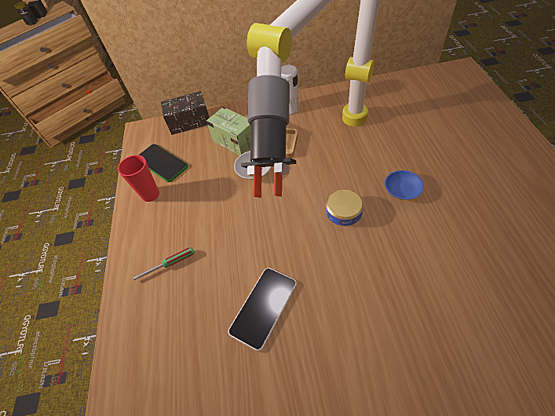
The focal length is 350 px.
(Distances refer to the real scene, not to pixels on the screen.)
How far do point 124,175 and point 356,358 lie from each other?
632mm

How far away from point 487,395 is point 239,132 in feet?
2.47

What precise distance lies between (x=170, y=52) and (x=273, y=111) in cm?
76.8

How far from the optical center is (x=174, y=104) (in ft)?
3.33

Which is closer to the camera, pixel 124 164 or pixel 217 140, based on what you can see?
pixel 124 164

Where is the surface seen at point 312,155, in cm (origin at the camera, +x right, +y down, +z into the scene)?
(9.5, -14.0, 93.7)

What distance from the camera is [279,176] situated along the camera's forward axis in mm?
557

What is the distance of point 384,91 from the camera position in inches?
41.90

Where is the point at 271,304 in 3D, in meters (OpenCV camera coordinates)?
(-0.013, 0.193, 0.699)

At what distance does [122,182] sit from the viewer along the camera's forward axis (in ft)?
3.11

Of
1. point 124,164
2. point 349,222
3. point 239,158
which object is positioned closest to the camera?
point 349,222

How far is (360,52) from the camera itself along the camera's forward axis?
32.67 inches

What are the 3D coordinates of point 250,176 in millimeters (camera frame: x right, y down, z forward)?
(-72, -81, 909)

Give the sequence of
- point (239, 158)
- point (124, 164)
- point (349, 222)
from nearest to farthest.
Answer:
point (349, 222) < point (124, 164) < point (239, 158)

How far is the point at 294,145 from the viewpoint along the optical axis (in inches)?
37.22

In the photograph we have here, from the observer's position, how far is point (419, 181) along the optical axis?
2.731ft

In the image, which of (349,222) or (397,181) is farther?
(397,181)

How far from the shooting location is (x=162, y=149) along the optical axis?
1.00 meters

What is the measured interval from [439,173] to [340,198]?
26.9cm

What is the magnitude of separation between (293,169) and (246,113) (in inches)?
10.99

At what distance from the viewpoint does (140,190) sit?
853mm

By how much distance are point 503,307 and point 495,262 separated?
95 millimetres
